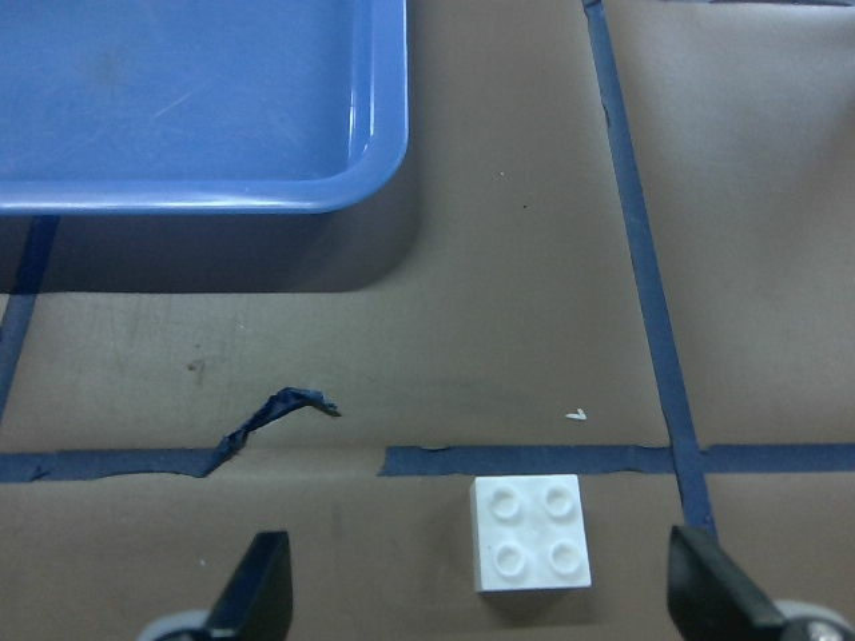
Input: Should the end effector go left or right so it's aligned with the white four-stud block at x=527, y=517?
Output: right
